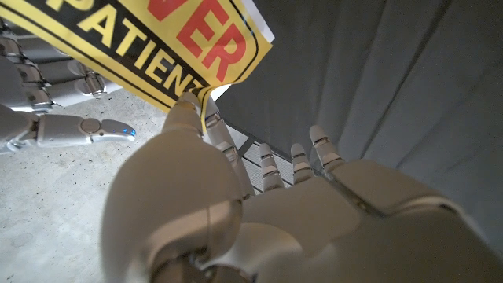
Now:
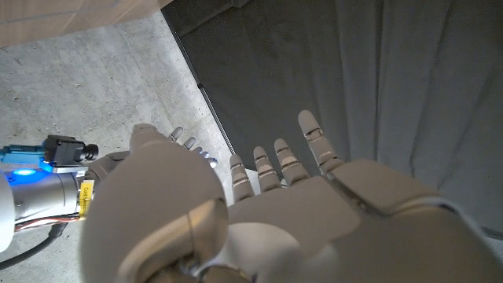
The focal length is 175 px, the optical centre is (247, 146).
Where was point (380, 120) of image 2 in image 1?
[390, 114]
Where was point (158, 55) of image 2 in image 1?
out of view
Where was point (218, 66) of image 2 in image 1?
out of view
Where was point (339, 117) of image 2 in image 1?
[345, 96]
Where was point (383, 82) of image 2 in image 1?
[418, 68]
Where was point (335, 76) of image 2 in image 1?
[362, 40]
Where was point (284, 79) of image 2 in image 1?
[295, 22]
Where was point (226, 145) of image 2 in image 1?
hidden
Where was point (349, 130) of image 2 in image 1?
[350, 113]
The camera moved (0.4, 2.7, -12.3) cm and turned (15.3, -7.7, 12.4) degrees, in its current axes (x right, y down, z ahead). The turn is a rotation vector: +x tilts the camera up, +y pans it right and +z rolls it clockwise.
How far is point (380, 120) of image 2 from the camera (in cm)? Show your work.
In image 1: (390, 114)
Lens distortion: small
With the camera's turn undone = (390, 114) rotated by (-15.3, 7.7, -12.4) degrees = (421, 125)
Parallax in x = 421 − 380 = 41 px
Pixels from centre = 421 − 247 = 174 px
Depth = (focal length × move right − pixels from centre × move ahead) / parallax = (175 × 0.4 − 174 × (-12.3)) / 41 = (70 − (-2140.2)) / 41 = 2210.2 / 41 = 53.9 cm
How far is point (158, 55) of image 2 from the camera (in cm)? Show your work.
In image 1: out of view, so can't triangulate
Depth by eye ≈ 81.1 cm
